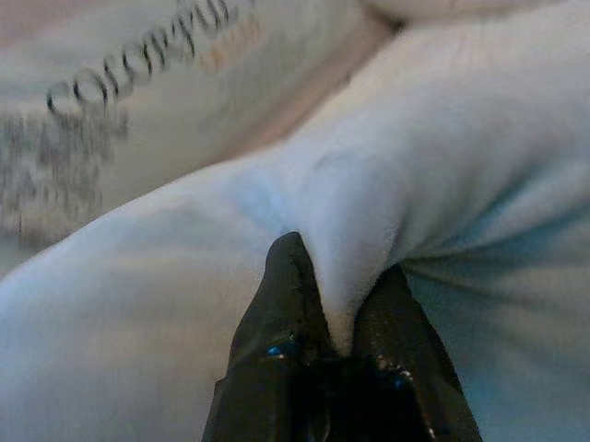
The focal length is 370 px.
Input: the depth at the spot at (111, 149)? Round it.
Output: 62 centimeters.
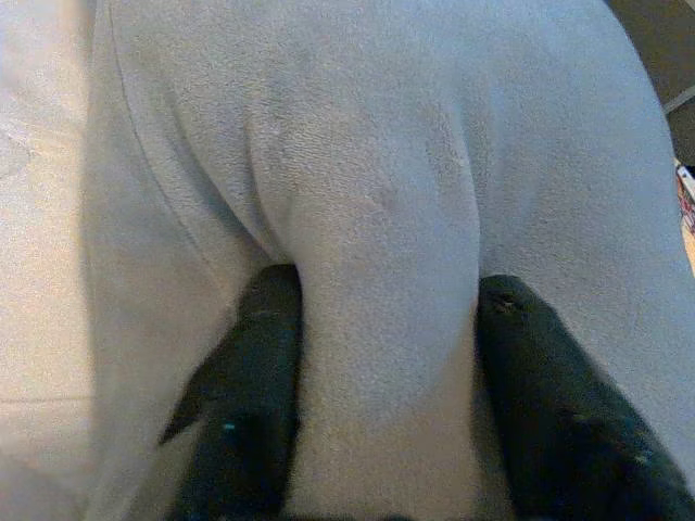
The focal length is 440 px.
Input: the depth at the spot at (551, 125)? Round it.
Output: 10 centimeters.
